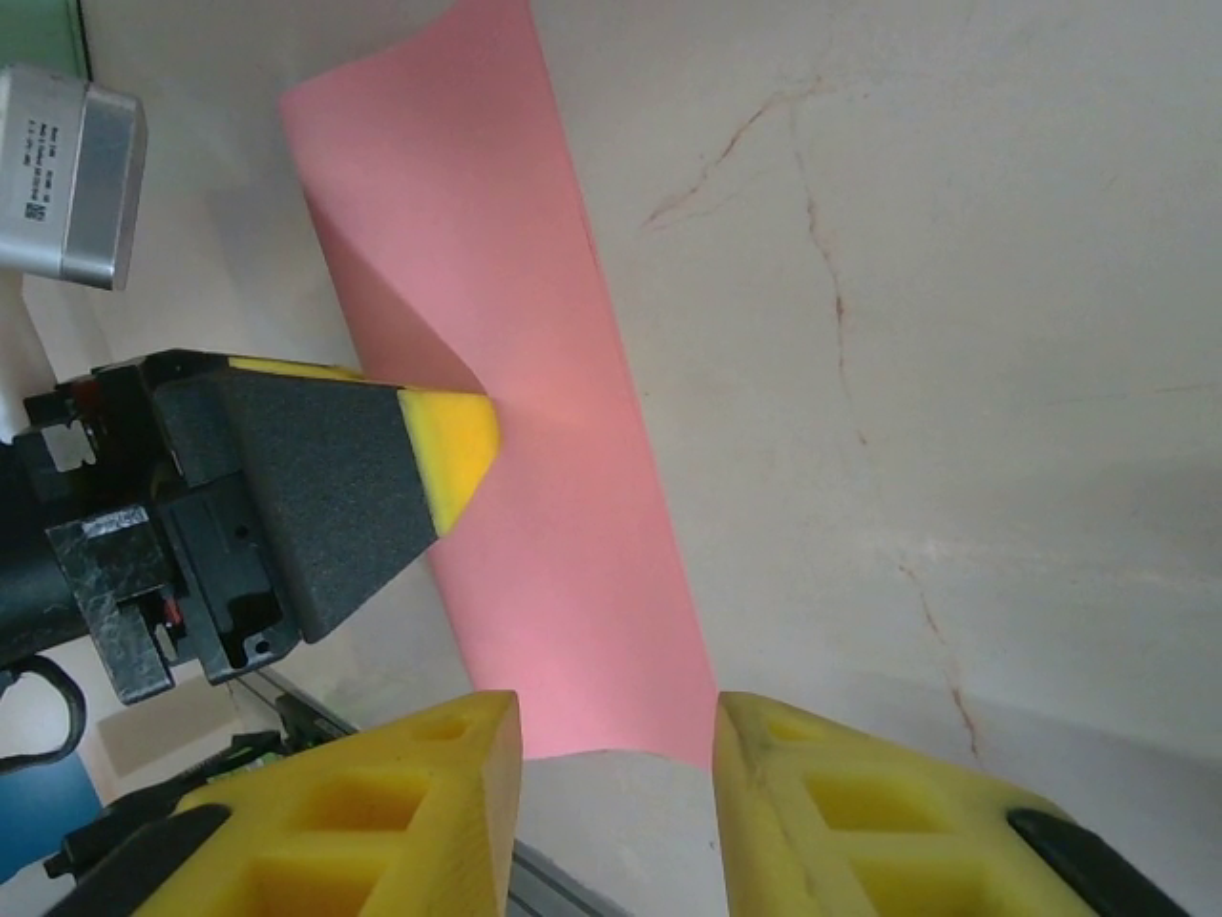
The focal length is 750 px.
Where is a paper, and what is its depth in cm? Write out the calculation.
Position in the image: (566, 554)
Edge pixels: (400, 44), (597, 749)
Span in pixels = sqrt((597 - 400)^2 + (749 - 44)^2) = 732 px
Actual span ≈ 20.6 cm
Distance from the camera = focal length * actual span / span in pixels = 750 * 20.6 / 732 = 21.1 cm
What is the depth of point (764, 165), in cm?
12.6
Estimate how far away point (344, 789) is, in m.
0.07
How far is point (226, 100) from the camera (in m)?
0.28
